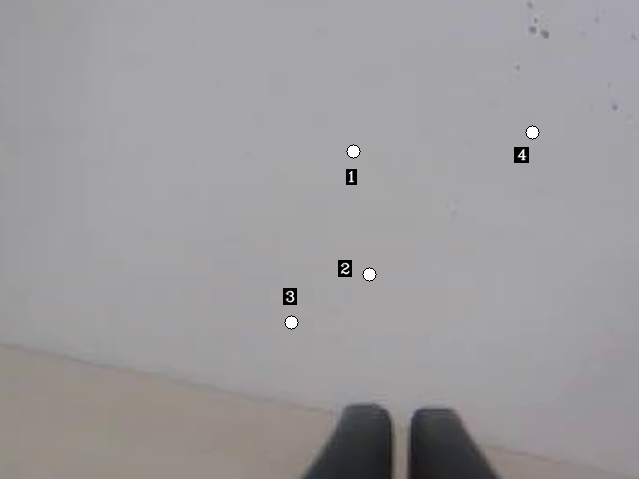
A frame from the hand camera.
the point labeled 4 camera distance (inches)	25
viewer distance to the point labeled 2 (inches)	27
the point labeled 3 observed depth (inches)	28
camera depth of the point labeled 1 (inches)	26
